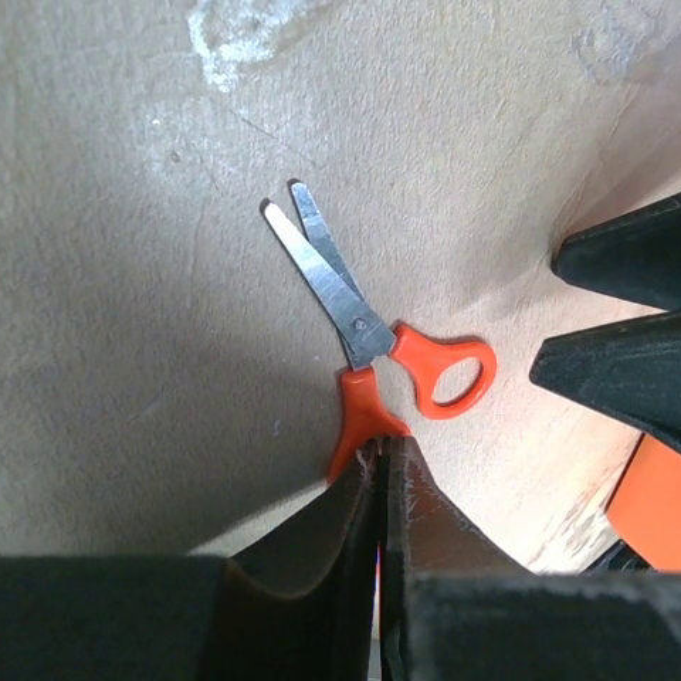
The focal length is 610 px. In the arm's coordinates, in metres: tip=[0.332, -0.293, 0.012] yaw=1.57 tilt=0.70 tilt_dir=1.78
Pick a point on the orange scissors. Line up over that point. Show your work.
Orange scissors: at (371, 341)
Going straight down, the gripper lands at: (381, 439)
Error right in the image ≈ -0.003 m
Error up in the image ≈ 0.035 m
Image right, in the arm's axes = (cos(yaw), sin(yaw)) = (cos(1.57), sin(1.57)) = (0.001, 1.000)
Image up, in the arm's axes = (-sin(yaw), cos(yaw)) = (-1.000, 0.001)
Move = error right * image right + error up * image up = -0.003 * (0.001, 1.000) + 0.035 * (-1.000, 0.001) = (-0.035, -0.003) m
New position = tip + move = (0.332, -0.293) + (-0.035, -0.003) = (0.297, -0.296) m
Length of the move = sqrt((-0.035)^2 + (-0.003)^2) = 0.035 m
Lined up before the move (within 0.02 m)? 0.035 >= 0.02, so no
